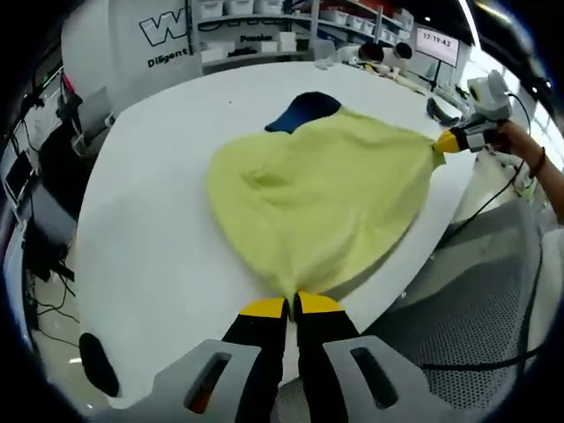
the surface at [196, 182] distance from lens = 274 mm.
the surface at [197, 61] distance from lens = 757 mm.
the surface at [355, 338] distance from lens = 57 mm.
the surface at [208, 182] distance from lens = 220 mm.
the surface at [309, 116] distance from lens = 388 mm.
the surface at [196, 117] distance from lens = 416 mm.
